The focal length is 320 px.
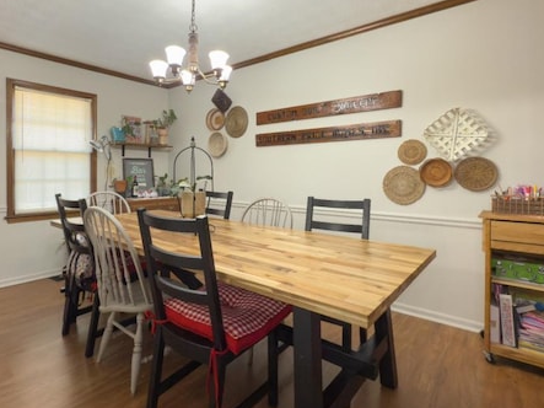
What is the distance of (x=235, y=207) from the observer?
3937 millimetres

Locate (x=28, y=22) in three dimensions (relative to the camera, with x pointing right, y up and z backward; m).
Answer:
(-2.10, 1.56, -2.39)

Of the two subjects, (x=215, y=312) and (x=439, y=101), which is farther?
(x=439, y=101)

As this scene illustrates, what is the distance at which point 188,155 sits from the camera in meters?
4.37

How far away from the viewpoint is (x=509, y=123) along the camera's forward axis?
2.42m

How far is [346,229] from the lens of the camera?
2188 mm

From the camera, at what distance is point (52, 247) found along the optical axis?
11.0ft

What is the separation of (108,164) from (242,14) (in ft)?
8.20

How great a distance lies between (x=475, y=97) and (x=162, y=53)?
289 cm

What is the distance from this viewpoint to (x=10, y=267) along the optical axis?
119 inches

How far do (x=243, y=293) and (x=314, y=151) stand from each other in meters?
1.90

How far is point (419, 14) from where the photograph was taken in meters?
2.59

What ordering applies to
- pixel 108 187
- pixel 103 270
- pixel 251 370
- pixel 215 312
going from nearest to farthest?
pixel 215 312
pixel 103 270
pixel 251 370
pixel 108 187

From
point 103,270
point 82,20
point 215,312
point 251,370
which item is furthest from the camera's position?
point 82,20

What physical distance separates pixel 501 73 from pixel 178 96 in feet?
11.8

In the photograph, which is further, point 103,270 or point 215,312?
point 103,270

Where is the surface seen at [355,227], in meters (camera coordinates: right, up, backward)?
(0.52, -0.14, -2.17)

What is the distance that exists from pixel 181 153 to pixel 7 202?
2089mm

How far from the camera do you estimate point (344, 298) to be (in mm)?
1051

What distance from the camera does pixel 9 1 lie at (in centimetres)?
207

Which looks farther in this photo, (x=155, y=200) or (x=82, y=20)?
(x=155, y=200)

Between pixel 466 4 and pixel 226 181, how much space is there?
2.79 metres

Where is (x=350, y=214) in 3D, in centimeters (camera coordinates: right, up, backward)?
(70, -8, -309)
